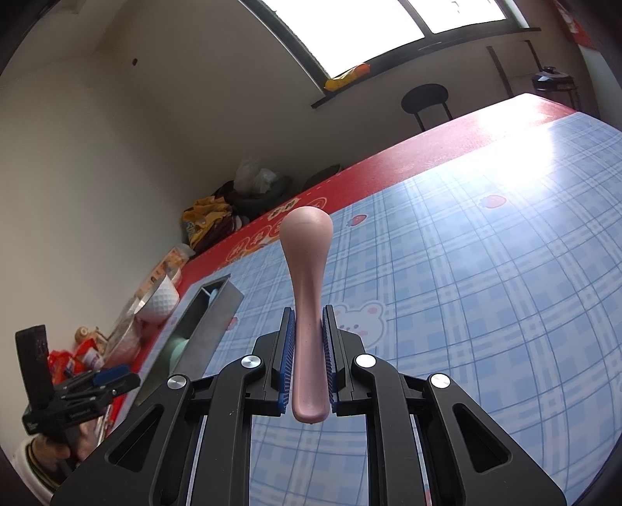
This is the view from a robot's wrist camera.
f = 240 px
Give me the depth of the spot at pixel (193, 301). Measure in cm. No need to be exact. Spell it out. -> thirty-six centimetres
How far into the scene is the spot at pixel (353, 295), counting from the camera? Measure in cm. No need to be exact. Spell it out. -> twenty-two centimetres
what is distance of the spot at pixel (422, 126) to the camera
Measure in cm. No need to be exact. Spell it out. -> ninety-two centimetres
